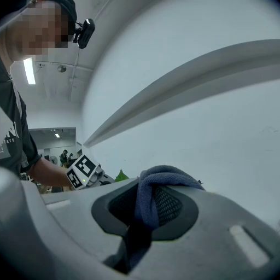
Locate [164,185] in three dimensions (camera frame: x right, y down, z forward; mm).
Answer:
(26, 49, 80)

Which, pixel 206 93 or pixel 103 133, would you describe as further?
pixel 103 133

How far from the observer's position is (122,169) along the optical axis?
3.639ft

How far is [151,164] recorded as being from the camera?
0.723m

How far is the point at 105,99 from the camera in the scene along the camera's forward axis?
95.4 cm

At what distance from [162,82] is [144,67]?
0.630 feet

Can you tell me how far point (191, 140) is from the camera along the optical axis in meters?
0.464

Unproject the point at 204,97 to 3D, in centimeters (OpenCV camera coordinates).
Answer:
(37.7, -25.3, 37.1)

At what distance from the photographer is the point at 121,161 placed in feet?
3.613

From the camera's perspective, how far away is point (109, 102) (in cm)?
86.1

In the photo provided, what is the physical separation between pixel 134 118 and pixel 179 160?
0.571 metres

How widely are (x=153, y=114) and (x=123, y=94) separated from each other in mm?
319

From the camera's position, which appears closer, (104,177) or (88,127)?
(104,177)

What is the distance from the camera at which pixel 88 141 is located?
7.210 feet

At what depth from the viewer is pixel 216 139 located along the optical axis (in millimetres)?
352

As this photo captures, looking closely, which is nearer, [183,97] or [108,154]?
[183,97]

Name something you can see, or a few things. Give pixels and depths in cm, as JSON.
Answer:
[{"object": "cloth", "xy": [146, 200], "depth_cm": 8.4}]

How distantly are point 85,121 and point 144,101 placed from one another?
196.9 centimetres
